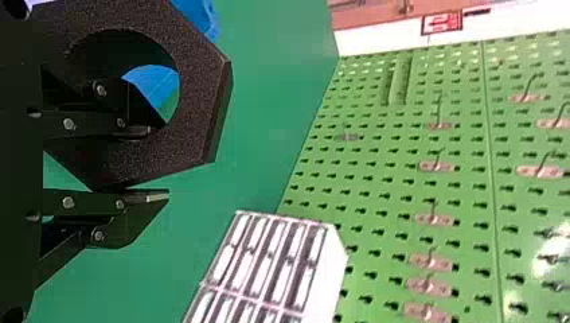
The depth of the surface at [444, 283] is 549 millimeters.
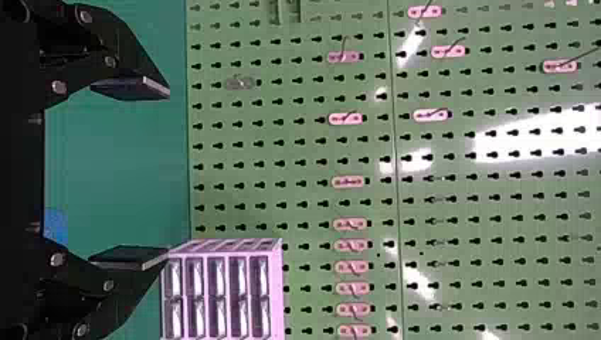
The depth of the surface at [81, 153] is 407 millimeters.
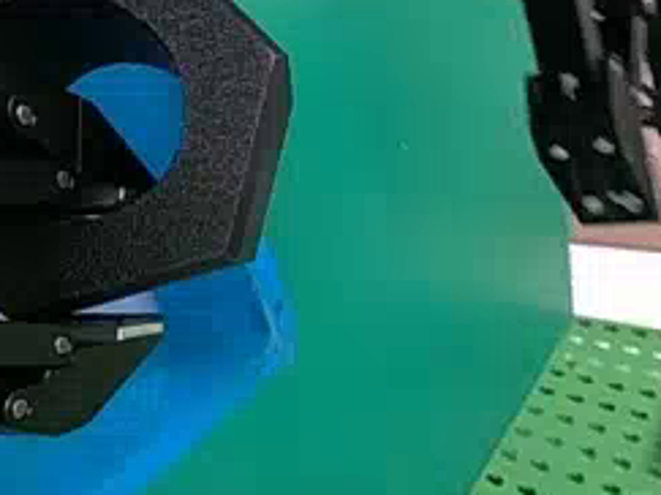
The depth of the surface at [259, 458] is 488 millimeters.
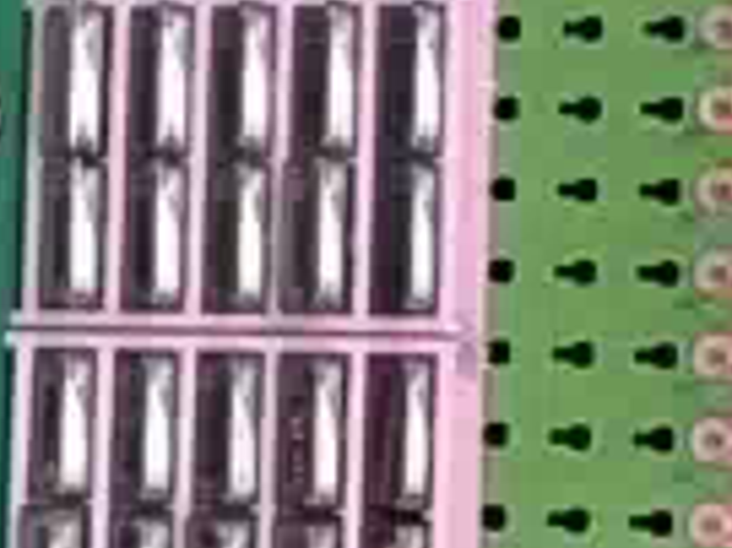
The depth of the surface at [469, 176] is 625 millimeters.
